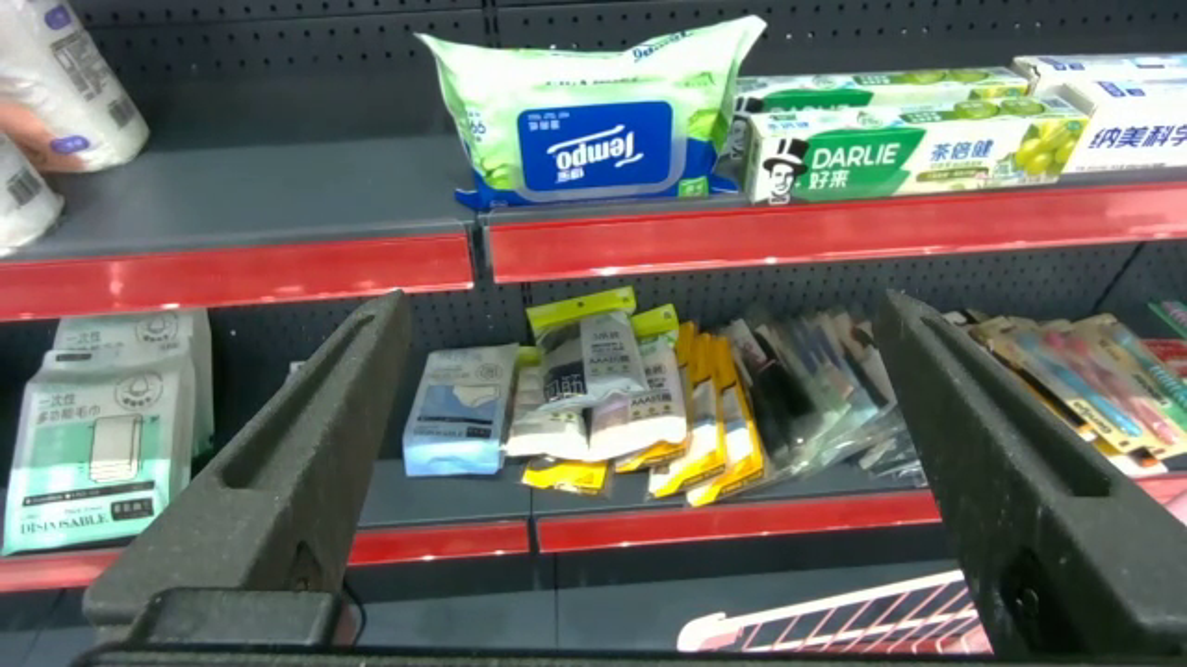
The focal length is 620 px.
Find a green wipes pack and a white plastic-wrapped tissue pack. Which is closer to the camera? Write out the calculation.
Green wipes pack: at (587, 126), depth ≈ 36.5 cm
White plastic-wrapped tissue pack: at (71, 121), depth ≈ 46.7 cm
Comparison: 36.5 < 46.7
Closer: green wipes pack
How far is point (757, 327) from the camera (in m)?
0.90
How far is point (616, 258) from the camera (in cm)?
41.2
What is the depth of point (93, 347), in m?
0.78
